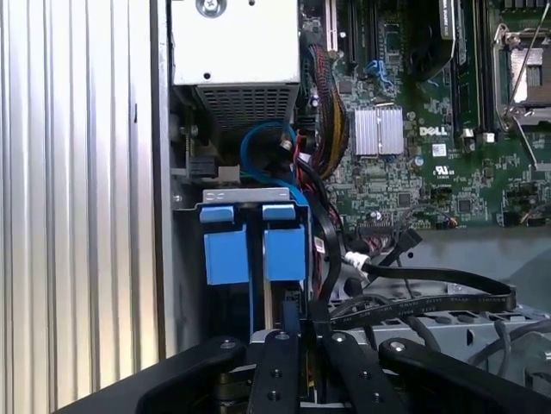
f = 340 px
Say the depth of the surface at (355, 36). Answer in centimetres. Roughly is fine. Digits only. 31
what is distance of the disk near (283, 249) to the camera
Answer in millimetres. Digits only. 173
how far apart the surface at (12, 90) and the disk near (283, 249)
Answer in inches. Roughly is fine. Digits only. 13
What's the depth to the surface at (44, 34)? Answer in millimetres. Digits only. 325
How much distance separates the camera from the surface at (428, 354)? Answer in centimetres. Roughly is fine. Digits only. 10
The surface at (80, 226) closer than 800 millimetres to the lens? yes
